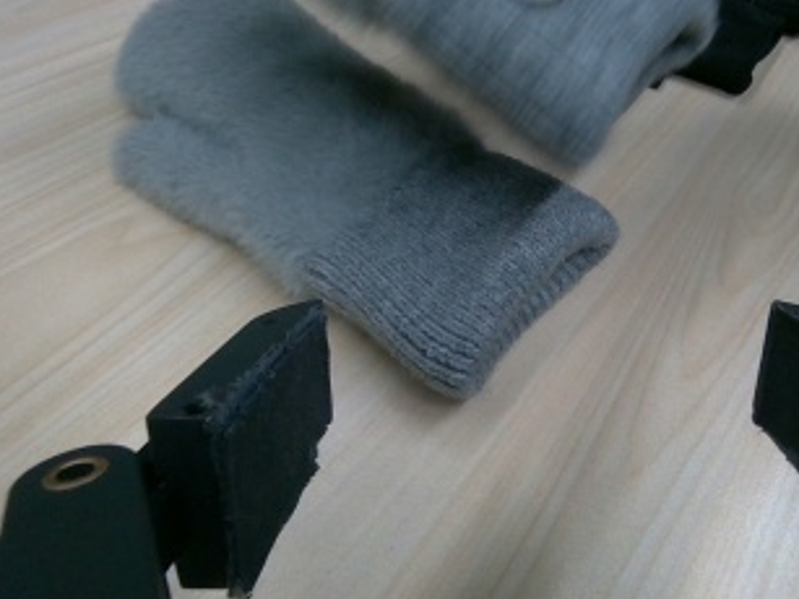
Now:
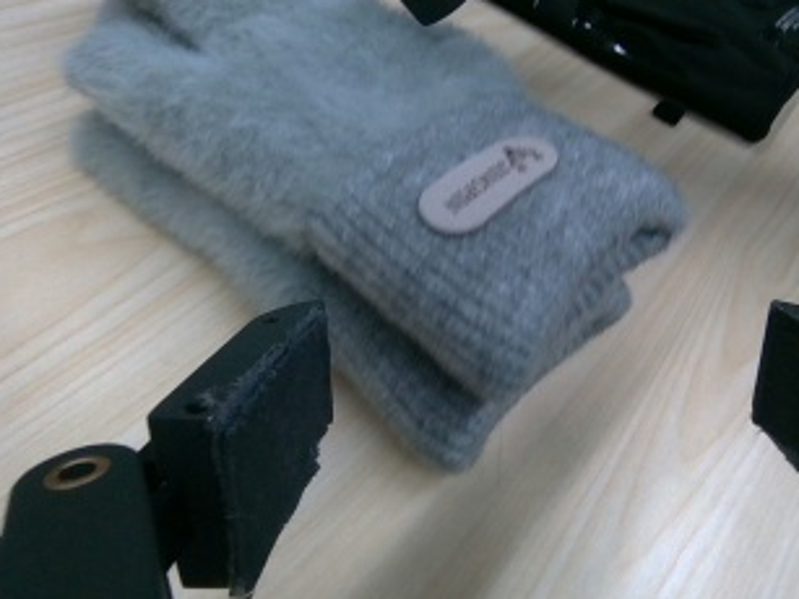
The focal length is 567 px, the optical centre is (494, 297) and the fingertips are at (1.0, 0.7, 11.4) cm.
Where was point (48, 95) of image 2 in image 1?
[88, 127]
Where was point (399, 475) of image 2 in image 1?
[419, 408]
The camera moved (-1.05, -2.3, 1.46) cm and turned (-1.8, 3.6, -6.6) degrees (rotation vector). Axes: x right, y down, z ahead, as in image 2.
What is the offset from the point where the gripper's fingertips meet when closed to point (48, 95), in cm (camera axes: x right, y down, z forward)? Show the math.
Same point in image 1: (88, 127)
Lens distortion: small
Without the rotation = (88, 127) rotated by (1.8, -3.6, 6.6) degrees = (52, 48)
Parallax in y = 48 − 95 = -47 px
Pixels from centre = 48 − 297 = -249 px
Depth = (focal length × move down − pixels from centre × move ahead) ÷ parallax = (567 × (-2.3) − (-249) × 1.46) ÷ (-47) = (-1304.1 − (-363.54)) ÷ (-47) = -940.56 ÷ (-47) = 20.0 cm
Right of the camera ≈ -16.0 cm
Down from the camera ≈ -7.2 cm
Offset = (right, down, depth) − fingertips = (-16.0, -7.2, 20.0) − (1.0, 0.7, 11.4) = (-17.0, -7.9, 8.6) cm
Between the fingers? no
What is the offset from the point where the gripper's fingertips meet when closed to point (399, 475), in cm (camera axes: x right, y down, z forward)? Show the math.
Same point in image 1: (419, 408)
Lens distortion: small
Without the rotation = (419, 408) rotated by (1.8, -3.6, 6.6) degrees = (372, 379)
Parallax in y = 379 − 475 = -96 px
Pixels from centre = 379 − 297 = 82 px
Depth = (focal length × move down − pixels from centre × move ahead) ÷ parallax = (567 × (-2.3) − 82 × 1.46) ÷ (-96) = (-1304.1 − 119.72) ÷ (-96) = -1423.82 ÷ (-96) = 14.8 cm
Right of the camera = (x − centre x) × depth ÷ focal length = (399 − 494) × 14.8 ÷ 567 = -2.5 cm
Down from the camera = (y − centre y) × depth ÷ focal length = (475 − 297) × 14.8 ÷ 567 = 4.6 cm
Offset = (right, down, depth) − fingertips = (-2.5, 4.6, 14.8) − (1.0, 0.7, 11.4) = (-3.5, 3.9, 3.4) cm
Between the fingers? no
